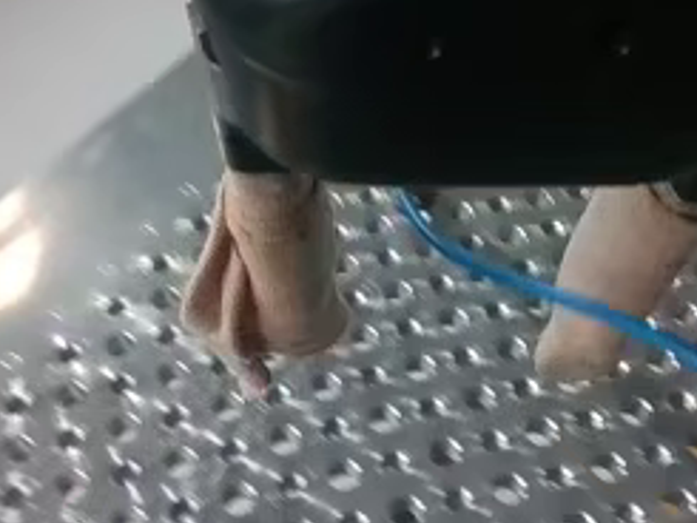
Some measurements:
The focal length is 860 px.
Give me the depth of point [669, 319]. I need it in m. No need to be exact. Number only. 0.26
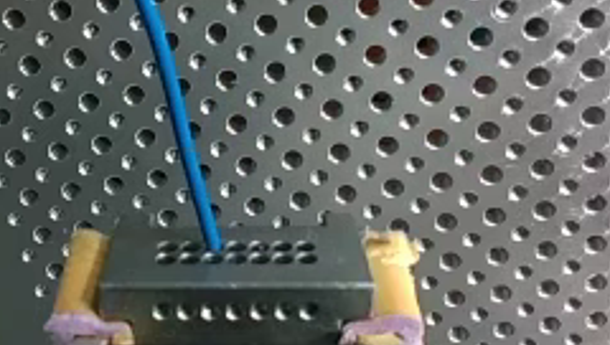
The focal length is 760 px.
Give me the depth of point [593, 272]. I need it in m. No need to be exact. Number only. 0.35
